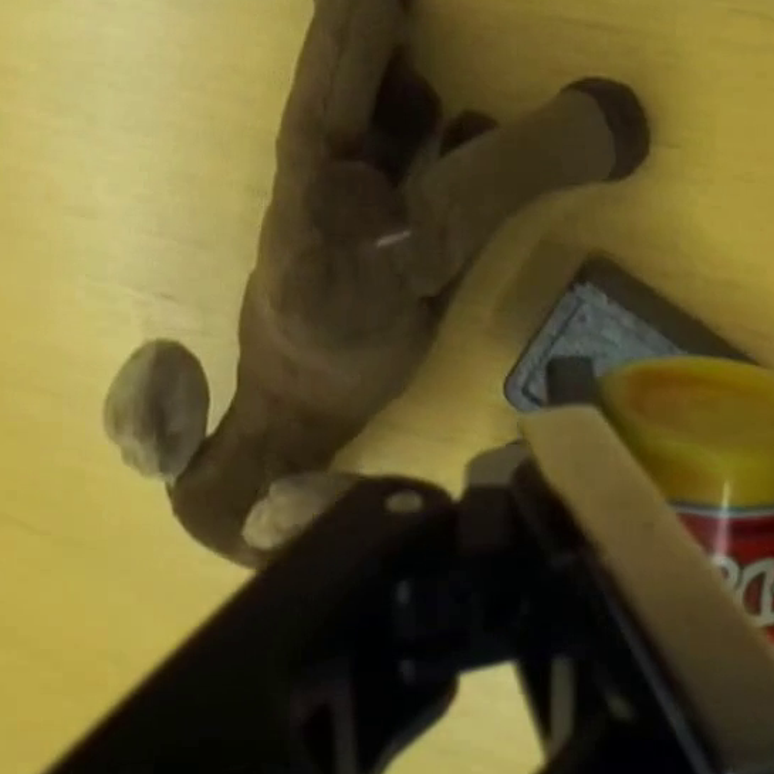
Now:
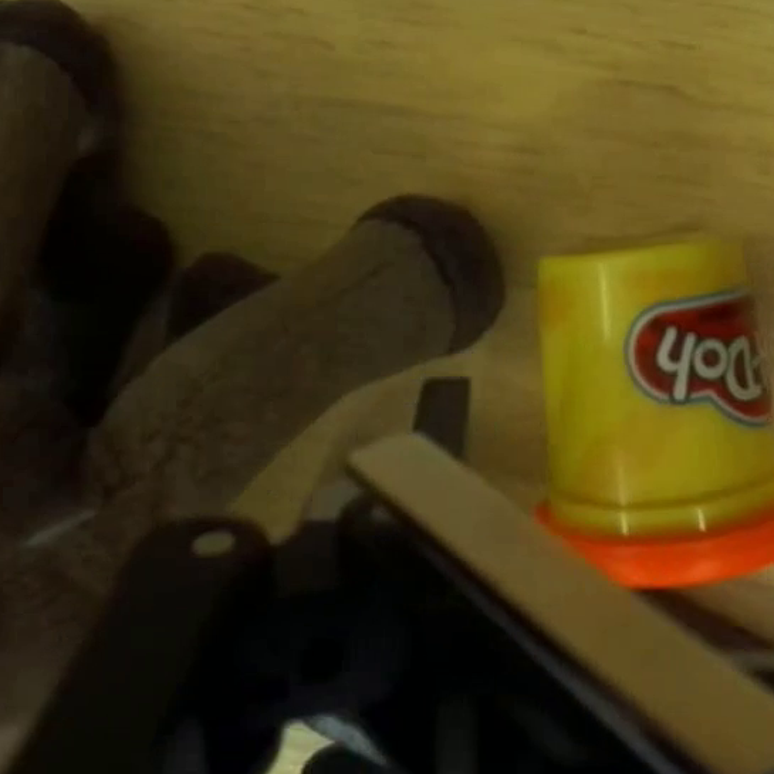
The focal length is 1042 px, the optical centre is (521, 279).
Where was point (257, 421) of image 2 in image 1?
[497, 196]
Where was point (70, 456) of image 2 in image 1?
[397, 203]
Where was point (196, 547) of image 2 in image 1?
on the gripper
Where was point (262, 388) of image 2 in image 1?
[501, 177]
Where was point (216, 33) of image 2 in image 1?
out of view
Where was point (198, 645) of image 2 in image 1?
on the gripper
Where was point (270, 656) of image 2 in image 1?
on the gripper
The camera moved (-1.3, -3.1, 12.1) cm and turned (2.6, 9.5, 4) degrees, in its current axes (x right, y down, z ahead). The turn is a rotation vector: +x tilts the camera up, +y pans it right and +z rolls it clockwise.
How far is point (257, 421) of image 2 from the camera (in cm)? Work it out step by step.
Match in image 1: (497, 196)
Lens distortion: small
Without the rotation = (497, 196) rotated by (-2.6, -9.5, -4) degrees = (318, 250)
Disparity in y = 250 − 421 = -171 px
Pixels from centre = 250 − 279 = -29 px
Depth = (focal length × move down − pixels from centre × move ahead) / disparity = (1042 × (-3.1) − (-29) × 12.1) / (-171) = (-3230.2 − (-350.9)) / (-171) = -2879.3 / (-171) = 16.8 cm
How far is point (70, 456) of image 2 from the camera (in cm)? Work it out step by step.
Match in image 1: (397, 203)
Lens distortion: small
Without the rotation = (397, 203) rotated by (-2.6, -9.5, -4) degrees = (214, 264)
Disparity in y = 264 − 456 = -192 px
Pixels from centre = 264 − 279 = -15 px
Depth = (focal length × move down − pixels from centre × move ahead) / disparity = (1042 × (-3.1) − (-15) × 12.1) / (-192) = (-3230.2 − (-181.5)) / (-192) = -3048.7 / (-192) = 15.9 cm
